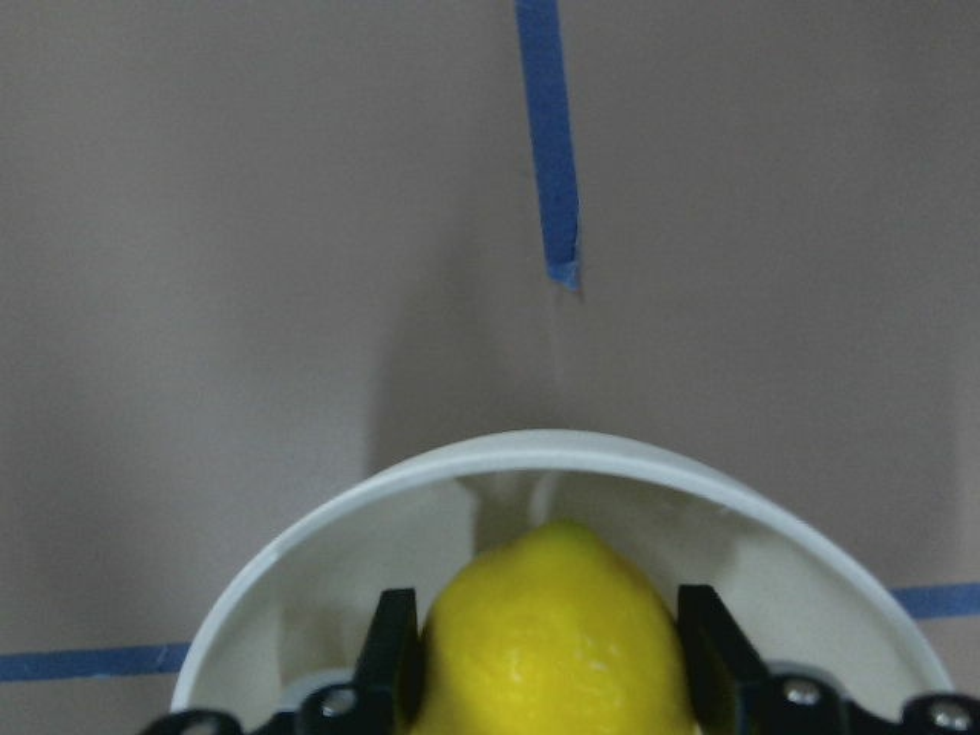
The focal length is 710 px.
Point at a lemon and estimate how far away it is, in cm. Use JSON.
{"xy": [548, 639], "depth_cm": 13.5}
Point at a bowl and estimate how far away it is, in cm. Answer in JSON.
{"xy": [291, 619], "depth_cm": 16.8}
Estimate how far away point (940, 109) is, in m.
0.166
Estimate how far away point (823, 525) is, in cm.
19.1
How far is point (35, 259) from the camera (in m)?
0.199
